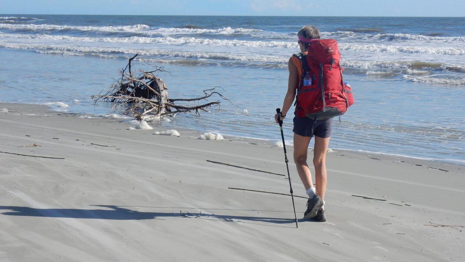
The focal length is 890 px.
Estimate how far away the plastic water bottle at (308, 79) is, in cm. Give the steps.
Endpoints: (307, 71), (307, 85)
True size: about 11.0 cm
Apparent size = 85 - 71 = 14 px
Distance = focal length * true size / apparent size = 890 * 11.0 / 14 = 699.3 cm
